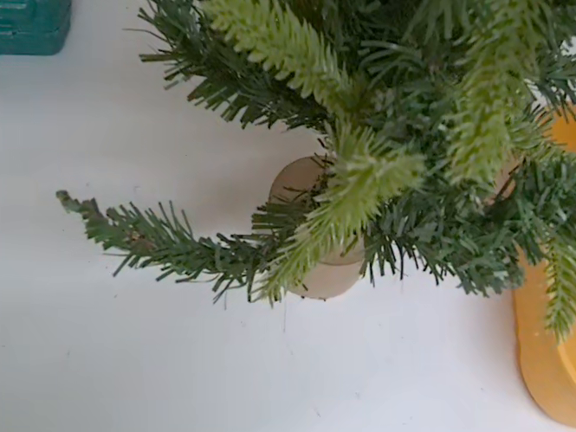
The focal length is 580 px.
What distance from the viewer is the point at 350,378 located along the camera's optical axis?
0.36m

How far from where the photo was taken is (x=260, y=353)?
36.2 cm

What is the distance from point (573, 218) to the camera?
0.604 ft

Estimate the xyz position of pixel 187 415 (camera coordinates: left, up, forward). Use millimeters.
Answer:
(52, -105, 338)

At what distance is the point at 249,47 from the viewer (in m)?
0.15

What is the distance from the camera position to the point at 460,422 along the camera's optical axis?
0.36 meters

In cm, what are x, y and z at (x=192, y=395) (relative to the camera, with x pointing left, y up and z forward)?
(5.0, -9.6, 34.4)

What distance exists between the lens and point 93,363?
0.34 metres

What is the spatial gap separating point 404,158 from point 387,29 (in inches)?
1.68

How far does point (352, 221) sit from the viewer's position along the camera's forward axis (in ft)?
0.50

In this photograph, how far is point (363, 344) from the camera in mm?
375

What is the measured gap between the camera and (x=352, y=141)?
0.16 m

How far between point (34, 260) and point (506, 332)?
309mm

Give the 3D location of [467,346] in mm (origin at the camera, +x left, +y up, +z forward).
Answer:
(-128, -86, 388)

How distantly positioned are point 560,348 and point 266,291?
0.715 feet
